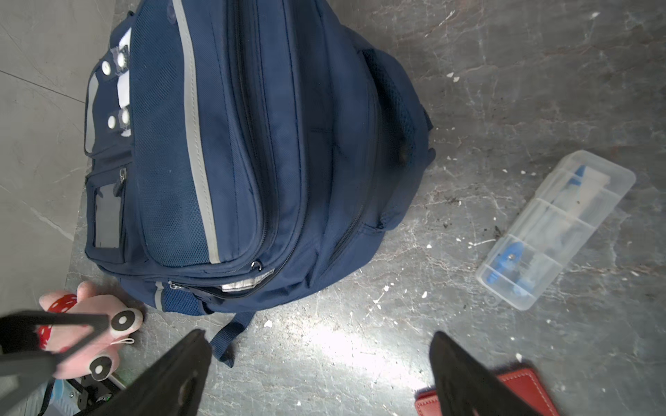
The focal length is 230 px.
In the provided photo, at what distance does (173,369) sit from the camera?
0.072 metres

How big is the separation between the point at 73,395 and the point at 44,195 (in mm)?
376

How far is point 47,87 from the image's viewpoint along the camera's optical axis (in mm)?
464

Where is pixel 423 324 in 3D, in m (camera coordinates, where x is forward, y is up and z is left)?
(0.233, -0.109, -0.104)

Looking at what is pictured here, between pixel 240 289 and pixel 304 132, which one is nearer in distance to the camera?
pixel 304 132

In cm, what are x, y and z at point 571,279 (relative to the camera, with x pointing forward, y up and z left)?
(19.5, -5.6, -21.0)

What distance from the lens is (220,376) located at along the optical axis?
12.64 inches

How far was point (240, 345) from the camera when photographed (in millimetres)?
312

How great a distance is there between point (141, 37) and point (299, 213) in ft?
0.652

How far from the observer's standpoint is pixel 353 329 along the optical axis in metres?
0.258

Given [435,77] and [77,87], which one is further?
[77,87]

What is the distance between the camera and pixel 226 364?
31.7 centimetres

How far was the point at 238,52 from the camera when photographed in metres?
0.146

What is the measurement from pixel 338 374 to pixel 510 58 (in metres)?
0.347

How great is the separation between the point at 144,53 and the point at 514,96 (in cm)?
32.7

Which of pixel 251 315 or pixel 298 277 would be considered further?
pixel 251 315

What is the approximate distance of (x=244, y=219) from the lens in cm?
15.1

